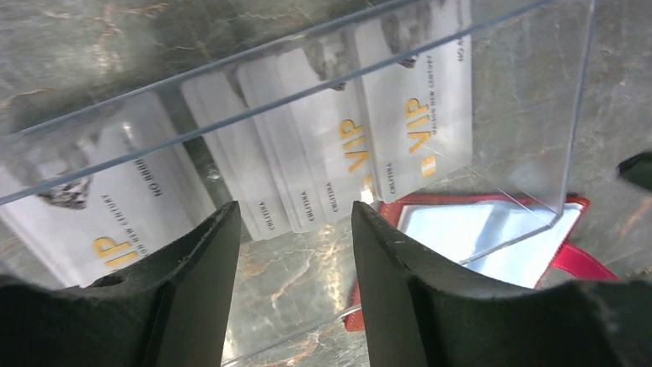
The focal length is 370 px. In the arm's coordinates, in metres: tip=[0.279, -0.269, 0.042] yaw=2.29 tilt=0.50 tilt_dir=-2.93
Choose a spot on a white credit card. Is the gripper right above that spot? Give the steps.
White credit card: at (214, 101)
Where the gripper would land: (282, 183)
Gap right in the picture ≈ -0.028 m
Gap up in the picture ≈ 0.041 m
Picture right, in the arm's axes = (cos(yaw), sin(yaw)) = (cos(2.29), sin(2.29)) = (-0.659, 0.752)
Picture up, in the arm's axes = (-sin(yaw), cos(yaw)) = (-0.752, -0.659)
Move = gap right · picture right + gap up · picture up = -0.028 · (-0.659, 0.752) + 0.041 · (-0.752, -0.659) = (-0.012, -0.048) m
New position = tip + move = (0.279, -0.269) + (-0.012, -0.048) = (0.267, -0.317) m
Distance to move = √((-0.012)² + (-0.048)²) = 0.049 m
Lined up (within 0.02 m)? 0.049 ≥ 0.02, so no
